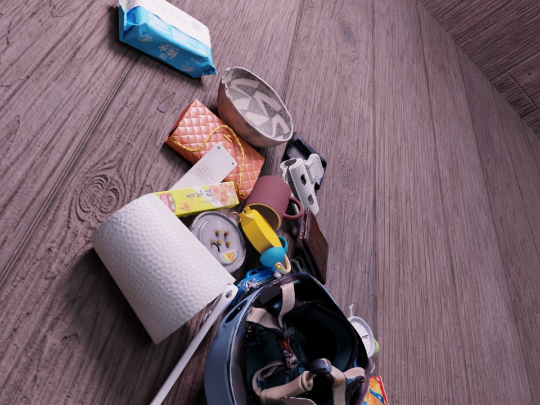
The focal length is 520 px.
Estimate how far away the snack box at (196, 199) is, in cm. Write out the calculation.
Edge pixels: (162, 201), (236, 191)
Physical size ≈ 11.8 cm
Size in the image = sqrt((236 - 162)^2 + (201 - 191)^2) = 75 px
Depth = focal length * physical size / size in the image = 520 * 11.8 / 75 = 81.8 cm
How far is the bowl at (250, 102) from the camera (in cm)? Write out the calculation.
Edge pixels: (220, 79), (289, 140)
Physical size ≈ 18.1 cm
Size in the image = sqrt((289 - 220)^2 + (140 - 79)^2) = 92 px
Depth = focal length * physical size / size in the image = 520 * 18.1 / 92 = 102.3 cm
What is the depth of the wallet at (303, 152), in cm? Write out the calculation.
Edge pixels: (285, 148), (322, 180)
Physical size ≈ 10.8 cm
Size in the image = sqrt((322 - 285)^2 + (180 - 148)^2) = 49 px
Depth = focal length * physical size / size in the image = 520 * 10.8 / 49 = 114.6 cm
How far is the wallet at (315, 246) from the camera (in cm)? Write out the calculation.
Edge pixels: (301, 219), (325, 282)
Physical size ≈ 12.8 cm
Size in the image = sqrt((325 - 301)^2 + (282 - 219)^2) = 67 px
Depth = focal length * physical size / size in the image = 520 * 12.8 / 67 = 99.3 cm
